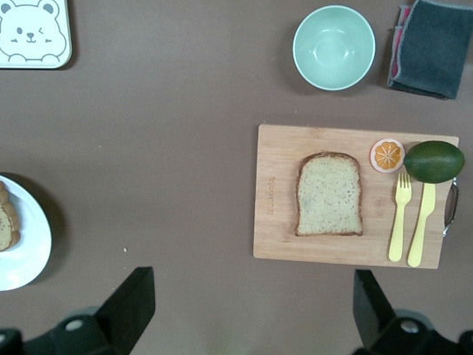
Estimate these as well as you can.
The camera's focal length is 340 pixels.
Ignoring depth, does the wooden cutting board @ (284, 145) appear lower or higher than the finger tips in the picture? higher
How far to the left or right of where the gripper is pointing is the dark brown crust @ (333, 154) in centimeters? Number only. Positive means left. -10.1
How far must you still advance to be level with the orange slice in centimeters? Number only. 39.5
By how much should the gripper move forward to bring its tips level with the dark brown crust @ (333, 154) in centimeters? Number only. 38.9
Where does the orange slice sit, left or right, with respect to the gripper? right
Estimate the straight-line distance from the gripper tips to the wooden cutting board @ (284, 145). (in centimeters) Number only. 40.9
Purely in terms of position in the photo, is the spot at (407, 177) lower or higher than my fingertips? higher
